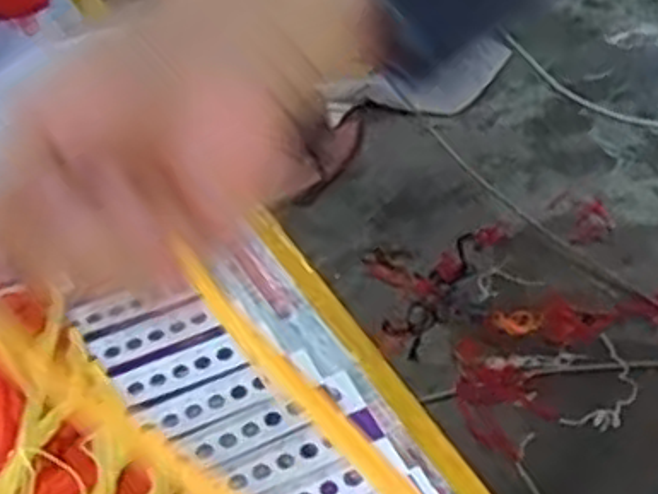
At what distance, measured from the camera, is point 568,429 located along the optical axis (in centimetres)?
129.2

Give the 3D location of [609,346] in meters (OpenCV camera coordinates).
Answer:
(0.391, 0.138, 1.391)

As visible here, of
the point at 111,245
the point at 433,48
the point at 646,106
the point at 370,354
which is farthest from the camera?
the point at 646,106

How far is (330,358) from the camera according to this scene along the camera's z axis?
1.923 ft

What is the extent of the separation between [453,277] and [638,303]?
277mm

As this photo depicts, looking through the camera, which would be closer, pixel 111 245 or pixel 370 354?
pixel 111 245

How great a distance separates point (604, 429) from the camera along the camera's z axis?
4.230 ft

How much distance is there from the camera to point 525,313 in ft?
4.785

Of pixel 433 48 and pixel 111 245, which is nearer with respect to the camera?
pixel 433 48

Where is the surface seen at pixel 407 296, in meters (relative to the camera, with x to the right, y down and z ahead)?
(0.120, 0.076, 1.526)

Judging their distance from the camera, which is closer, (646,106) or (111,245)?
(111,245)

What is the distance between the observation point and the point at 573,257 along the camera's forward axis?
1.545 meters

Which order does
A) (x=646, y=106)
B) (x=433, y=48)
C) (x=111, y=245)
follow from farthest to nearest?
(x=646, y=106)
(x=111, y=245)
(x=433, y=48)

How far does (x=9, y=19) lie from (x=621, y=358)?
35.20 inches

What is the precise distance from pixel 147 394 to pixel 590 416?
86.5 centimetres

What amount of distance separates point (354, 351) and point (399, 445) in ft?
0.231

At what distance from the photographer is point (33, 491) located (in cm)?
49.5

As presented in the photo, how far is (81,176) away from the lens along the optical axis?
1.036 ft

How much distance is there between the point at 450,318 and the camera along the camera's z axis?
4.854ft

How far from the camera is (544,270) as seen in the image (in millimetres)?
1527

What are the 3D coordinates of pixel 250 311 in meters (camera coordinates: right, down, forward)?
(-0.046, 0.039, 0.602)

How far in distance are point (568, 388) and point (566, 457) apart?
0.110 metres

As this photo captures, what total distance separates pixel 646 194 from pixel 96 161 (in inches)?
57.41
